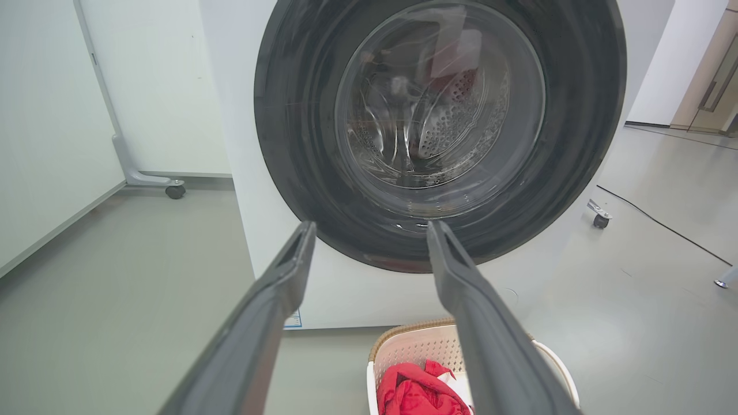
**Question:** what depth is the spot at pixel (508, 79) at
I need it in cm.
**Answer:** 38.7 cm

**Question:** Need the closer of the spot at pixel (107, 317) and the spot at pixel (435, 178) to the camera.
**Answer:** The spot at pixel (435, 178)

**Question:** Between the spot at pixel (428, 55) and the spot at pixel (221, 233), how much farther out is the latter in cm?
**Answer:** 53.7 cm

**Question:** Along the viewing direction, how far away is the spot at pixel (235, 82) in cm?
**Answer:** 35.1 cm

